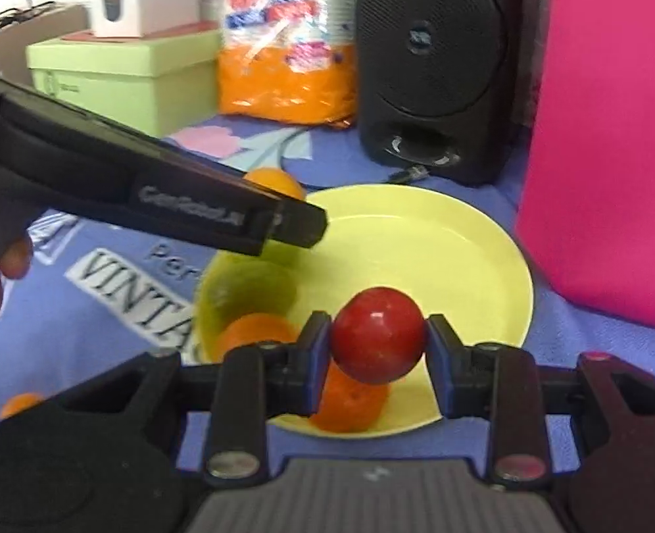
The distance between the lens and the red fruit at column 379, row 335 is 13 cm.
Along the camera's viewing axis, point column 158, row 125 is 45 cm out.
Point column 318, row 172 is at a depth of 38 cm.
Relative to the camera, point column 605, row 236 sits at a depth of 23 cm.
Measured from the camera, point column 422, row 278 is 29 cm away.
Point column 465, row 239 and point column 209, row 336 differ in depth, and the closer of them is point column 209, row 336.
